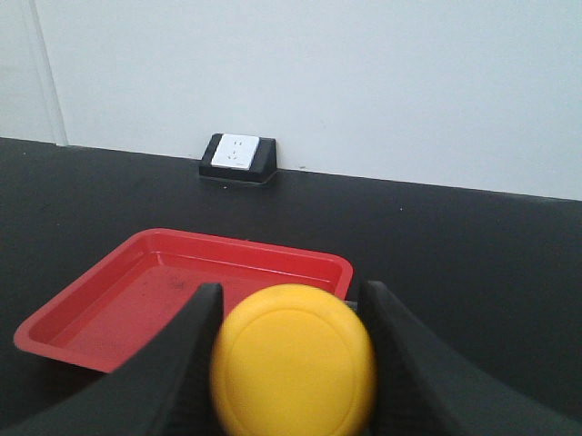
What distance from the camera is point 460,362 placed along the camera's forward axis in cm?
8.1

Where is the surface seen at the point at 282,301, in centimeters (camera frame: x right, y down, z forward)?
(-0.2, 2.3, 10.5)

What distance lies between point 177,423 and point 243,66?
910 mm

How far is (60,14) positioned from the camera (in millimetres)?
1005

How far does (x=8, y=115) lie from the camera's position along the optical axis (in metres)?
1.188

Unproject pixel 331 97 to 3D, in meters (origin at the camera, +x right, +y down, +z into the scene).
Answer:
(0.080, -0.211, 0.892)

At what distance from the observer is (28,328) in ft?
1.616

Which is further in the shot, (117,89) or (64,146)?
(64,146)

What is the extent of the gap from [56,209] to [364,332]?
847 mm

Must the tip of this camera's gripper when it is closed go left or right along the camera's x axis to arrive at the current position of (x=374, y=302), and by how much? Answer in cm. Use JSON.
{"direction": "right", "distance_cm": 1.9}

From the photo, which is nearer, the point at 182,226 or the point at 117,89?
the point at 182,226

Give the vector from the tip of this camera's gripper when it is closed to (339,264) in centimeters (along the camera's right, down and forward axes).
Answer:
(6.4, 5.1, 47.3)

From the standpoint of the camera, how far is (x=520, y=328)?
0.529 metres

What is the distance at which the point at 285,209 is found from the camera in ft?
2.670

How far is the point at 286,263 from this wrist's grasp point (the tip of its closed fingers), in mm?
506

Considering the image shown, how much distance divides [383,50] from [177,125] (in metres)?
0.489

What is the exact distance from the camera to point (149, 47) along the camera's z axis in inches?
38.21

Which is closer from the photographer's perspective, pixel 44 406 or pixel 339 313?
pixel 339 313

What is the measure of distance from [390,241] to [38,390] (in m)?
0.499

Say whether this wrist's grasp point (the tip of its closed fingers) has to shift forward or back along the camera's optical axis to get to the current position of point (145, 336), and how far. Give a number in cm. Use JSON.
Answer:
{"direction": "forward", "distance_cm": 39.9}

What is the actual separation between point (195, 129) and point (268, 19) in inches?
11.84

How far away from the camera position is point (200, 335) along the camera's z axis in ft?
0.297

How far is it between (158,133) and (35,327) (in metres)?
0.641

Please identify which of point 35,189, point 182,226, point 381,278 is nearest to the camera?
point 381,278

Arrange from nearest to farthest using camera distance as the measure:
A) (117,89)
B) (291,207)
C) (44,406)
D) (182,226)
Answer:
(44,406), (182,226), (291,207), (117,89)

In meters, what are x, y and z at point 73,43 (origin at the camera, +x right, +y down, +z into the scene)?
(-0.494, -0.366, 1.027)

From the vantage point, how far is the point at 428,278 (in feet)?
2.030
